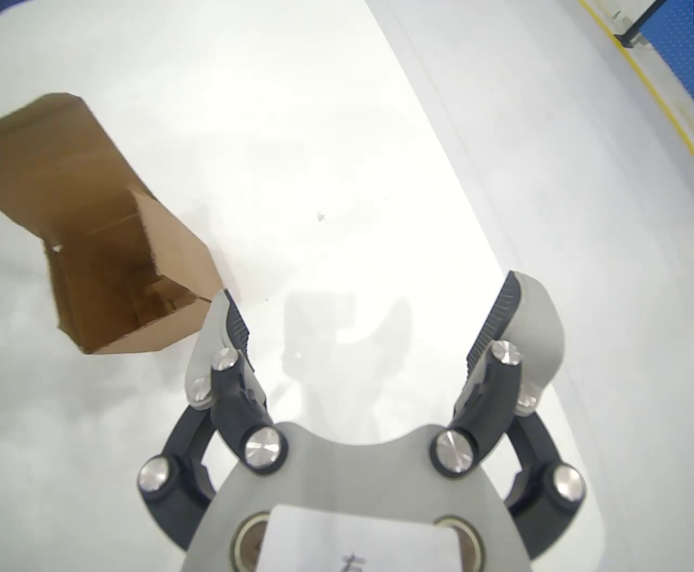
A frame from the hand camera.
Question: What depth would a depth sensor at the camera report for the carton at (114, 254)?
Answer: 20.4 cm.

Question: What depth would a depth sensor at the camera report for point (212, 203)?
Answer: 27.5 cm.

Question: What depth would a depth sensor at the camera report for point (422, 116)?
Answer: 34.7 cm.

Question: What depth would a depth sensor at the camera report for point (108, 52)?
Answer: 30.5 cm.

